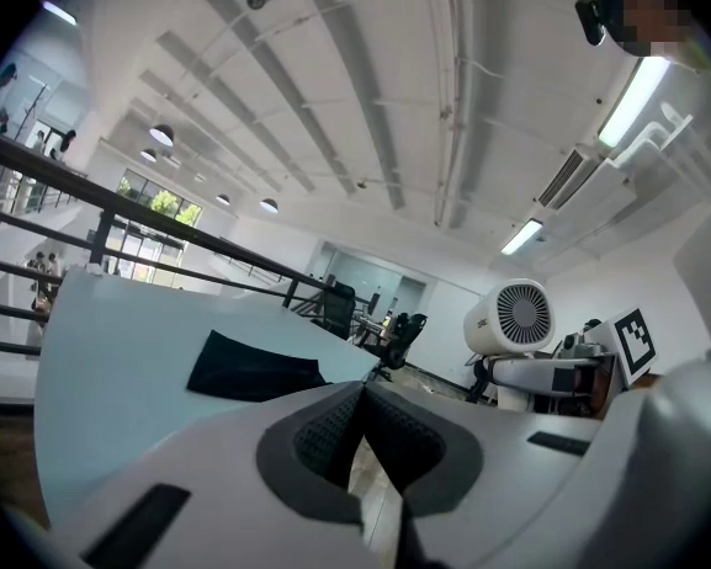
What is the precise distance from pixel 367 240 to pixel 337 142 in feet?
8.47

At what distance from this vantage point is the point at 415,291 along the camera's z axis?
5.88m

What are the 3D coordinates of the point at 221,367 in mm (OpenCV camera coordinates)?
(-316, 192, 363)

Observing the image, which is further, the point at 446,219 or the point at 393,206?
the point at 393,206

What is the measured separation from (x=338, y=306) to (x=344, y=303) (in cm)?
10.2

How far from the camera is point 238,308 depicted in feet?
2.87

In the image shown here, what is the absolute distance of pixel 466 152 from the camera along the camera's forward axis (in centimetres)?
211.0

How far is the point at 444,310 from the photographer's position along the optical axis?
416.9 cm

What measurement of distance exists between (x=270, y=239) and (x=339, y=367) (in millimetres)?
6498

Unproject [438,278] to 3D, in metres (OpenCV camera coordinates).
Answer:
(2.032, -0.144, 4.359)

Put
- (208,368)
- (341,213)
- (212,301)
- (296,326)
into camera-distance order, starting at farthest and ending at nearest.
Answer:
1. (341,213)
2. (296,326)
3. (212,301)
4. (208,368)

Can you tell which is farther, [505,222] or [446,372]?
[446,372]

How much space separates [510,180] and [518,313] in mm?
3586

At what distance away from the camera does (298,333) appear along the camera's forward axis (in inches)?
37.28

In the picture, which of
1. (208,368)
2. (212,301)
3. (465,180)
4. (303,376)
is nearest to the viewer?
(208,368)

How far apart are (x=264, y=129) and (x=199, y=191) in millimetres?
3905

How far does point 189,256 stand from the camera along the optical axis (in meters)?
6.08

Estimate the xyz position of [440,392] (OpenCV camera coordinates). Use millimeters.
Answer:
(1612, 2061, 3056)

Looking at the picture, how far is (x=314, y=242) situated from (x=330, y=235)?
0.55 m

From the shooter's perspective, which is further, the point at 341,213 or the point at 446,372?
the point at 341,213

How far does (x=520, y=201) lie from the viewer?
8.049ft

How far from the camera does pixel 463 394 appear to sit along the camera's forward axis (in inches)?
128.41

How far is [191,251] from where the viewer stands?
6.12 m
